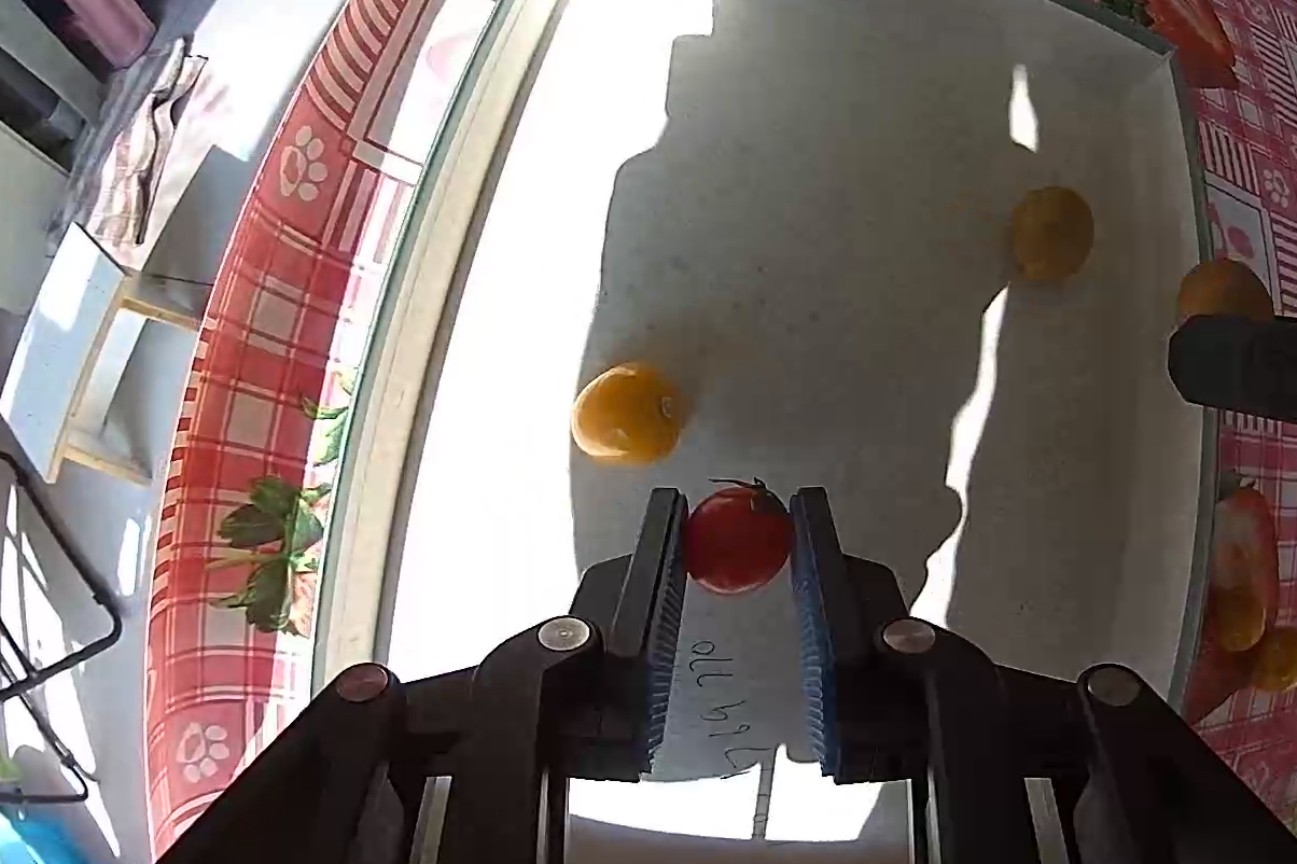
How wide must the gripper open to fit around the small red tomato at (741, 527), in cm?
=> 2.2
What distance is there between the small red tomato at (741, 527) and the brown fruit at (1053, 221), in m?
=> 0.119
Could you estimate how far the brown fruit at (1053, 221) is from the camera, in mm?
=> 167
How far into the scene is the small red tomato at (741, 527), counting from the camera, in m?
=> 0.117
